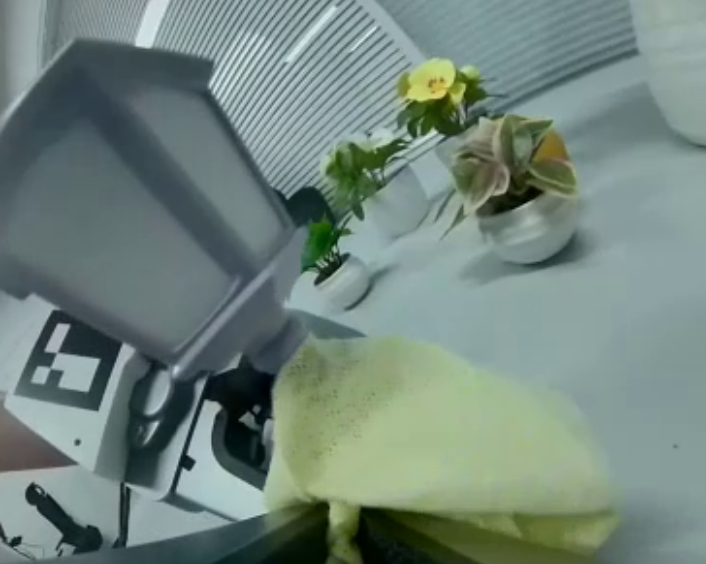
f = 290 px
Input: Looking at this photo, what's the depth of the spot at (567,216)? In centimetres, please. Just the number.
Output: 15.2
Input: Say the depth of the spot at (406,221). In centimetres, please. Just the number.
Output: 38.7
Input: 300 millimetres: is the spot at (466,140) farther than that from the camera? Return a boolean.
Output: False
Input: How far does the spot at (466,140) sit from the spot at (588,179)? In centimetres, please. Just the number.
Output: 12.4
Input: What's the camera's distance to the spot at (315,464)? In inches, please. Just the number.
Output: 3.6
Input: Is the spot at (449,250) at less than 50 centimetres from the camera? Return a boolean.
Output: True
